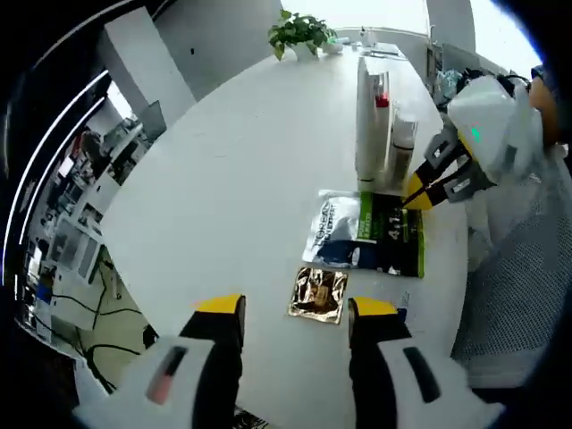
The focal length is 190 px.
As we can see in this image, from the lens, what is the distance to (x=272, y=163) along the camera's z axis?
0.362 m

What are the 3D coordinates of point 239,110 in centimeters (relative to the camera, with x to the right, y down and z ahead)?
(-18.1, -37.4, 58.8)

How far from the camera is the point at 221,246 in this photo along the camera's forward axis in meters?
0.288

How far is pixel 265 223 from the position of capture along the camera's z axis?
0.288 m

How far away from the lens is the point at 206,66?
2.341 metres

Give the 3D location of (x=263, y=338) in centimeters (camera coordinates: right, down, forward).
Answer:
(-3.3, 15.3, 19.7)

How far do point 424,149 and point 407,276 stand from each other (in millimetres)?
252

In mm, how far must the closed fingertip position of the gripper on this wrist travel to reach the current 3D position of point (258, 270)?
134

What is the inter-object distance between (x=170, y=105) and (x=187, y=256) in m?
2.883

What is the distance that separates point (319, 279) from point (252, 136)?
37.9 centimetres

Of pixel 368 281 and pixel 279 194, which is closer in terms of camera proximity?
pixel 368 281

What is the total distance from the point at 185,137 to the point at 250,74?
0.705 metres

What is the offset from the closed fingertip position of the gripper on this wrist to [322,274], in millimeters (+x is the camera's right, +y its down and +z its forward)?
(43, 24, 99)

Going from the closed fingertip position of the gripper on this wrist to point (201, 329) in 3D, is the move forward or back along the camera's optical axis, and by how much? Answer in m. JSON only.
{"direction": "back", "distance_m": 0.060}

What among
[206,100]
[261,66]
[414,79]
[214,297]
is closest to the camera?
[214,297]

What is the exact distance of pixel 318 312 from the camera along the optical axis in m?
0.199

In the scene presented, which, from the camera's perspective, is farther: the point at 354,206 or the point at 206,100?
the point at 206,100

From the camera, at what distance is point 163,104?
190.9cm

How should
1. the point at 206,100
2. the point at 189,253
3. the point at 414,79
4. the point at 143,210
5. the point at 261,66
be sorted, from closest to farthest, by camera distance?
the point at 189,253, the point at 143,210, the point at 414,79, the point at 206,100, the point at 261,66

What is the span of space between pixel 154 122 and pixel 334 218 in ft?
7.087

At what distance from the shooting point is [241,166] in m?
0.385

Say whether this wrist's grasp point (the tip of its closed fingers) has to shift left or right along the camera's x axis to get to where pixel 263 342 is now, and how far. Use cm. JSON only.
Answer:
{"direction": "left", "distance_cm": 3.0}

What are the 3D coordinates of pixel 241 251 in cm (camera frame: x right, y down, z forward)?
(-7.1, 5.5, 27.3)

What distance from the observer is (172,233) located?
13.35 inches

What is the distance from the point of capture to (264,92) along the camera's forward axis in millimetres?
633

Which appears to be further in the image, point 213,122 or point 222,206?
point 213,122

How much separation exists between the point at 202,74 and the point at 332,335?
393.2 centimetres
